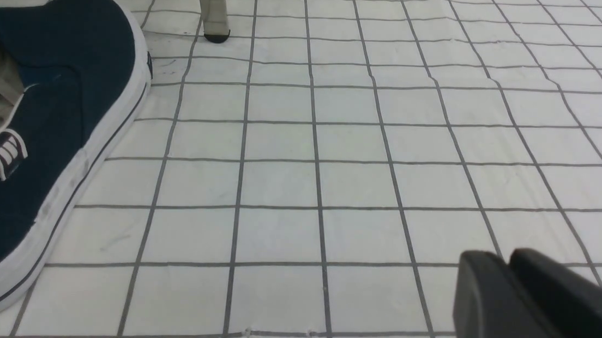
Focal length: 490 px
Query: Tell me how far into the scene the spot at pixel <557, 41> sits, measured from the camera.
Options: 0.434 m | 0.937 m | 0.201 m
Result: 0.434 m
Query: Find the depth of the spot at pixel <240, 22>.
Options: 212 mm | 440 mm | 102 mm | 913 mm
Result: 440 mm
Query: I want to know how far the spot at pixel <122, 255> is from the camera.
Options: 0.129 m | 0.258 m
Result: 0.258 m
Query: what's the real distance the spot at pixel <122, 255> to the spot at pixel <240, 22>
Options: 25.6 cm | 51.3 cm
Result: 25.6 cm
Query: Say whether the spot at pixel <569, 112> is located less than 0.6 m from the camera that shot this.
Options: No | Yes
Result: Yes
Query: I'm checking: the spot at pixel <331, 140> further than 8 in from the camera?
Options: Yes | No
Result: Yes
